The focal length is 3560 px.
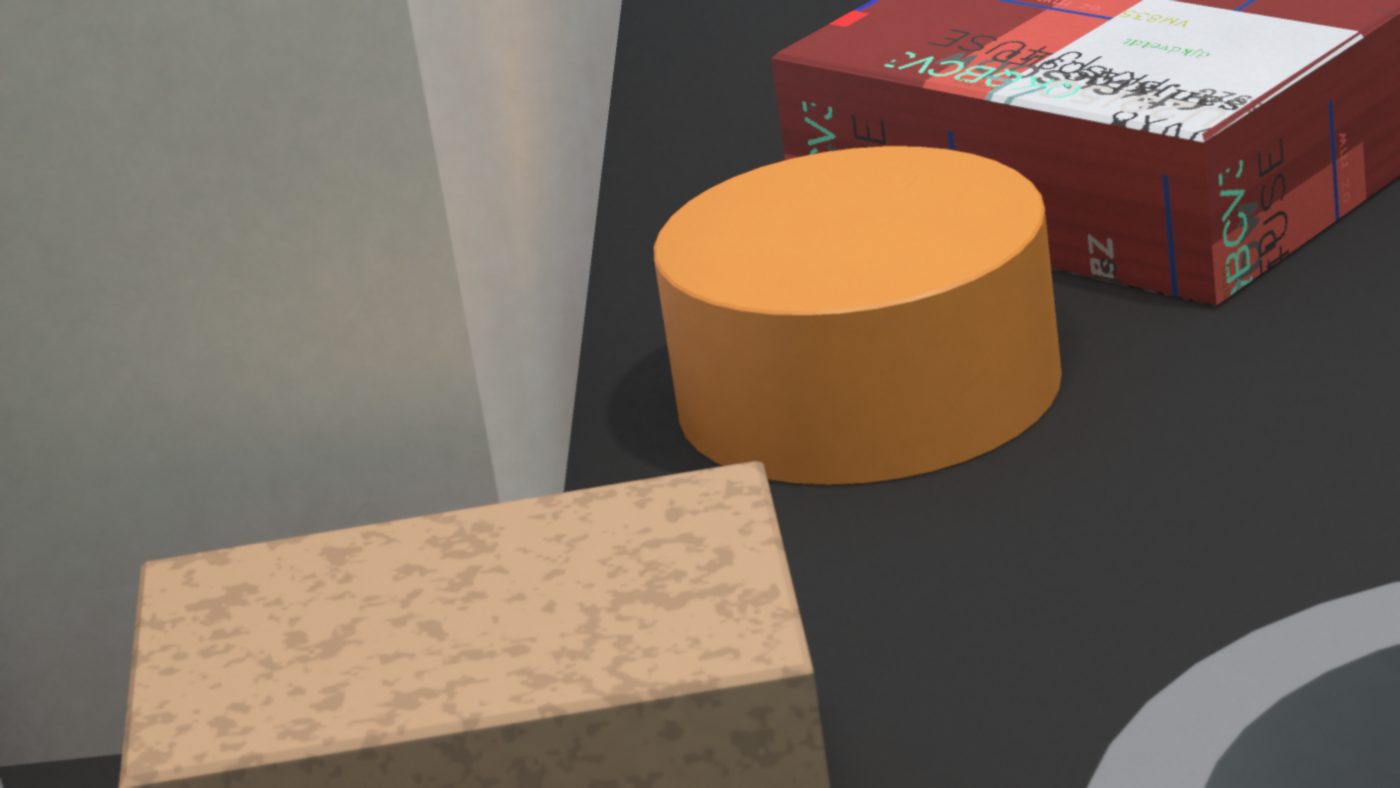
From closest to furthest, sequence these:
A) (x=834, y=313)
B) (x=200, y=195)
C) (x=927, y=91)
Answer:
(x=200, y=195), (x=834, y=313), (x=927, y=91)

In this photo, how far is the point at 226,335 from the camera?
0.409m

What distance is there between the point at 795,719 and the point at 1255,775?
4.8cm

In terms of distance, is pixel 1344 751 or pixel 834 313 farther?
pixel 834 313

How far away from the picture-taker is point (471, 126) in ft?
1.412

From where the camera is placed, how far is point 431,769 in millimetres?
360

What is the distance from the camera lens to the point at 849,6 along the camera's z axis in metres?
0.630

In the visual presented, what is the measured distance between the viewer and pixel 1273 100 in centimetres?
50.2

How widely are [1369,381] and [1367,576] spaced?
0.052 m

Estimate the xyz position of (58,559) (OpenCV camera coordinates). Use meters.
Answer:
(-0.076, 0.020, 0.423)

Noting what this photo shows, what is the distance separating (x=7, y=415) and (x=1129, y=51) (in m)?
0.187

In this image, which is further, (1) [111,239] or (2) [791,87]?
(2) [791,87]

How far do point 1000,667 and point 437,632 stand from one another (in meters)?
0.081

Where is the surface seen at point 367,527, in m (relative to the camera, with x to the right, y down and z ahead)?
(-0.037, 0.015, 0.398)

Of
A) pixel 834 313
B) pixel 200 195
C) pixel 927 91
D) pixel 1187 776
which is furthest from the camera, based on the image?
pixel 927 91

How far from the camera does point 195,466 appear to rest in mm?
417

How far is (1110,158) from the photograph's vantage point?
504 millimetres

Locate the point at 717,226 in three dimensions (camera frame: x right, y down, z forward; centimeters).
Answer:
(0.2, -2.3, 48.8)

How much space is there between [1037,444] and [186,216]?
128 millimetres

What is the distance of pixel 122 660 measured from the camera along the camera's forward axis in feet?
1.408

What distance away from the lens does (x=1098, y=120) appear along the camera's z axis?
50.3cm

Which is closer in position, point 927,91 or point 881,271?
point 881,271

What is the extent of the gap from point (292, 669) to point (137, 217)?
0.201ft
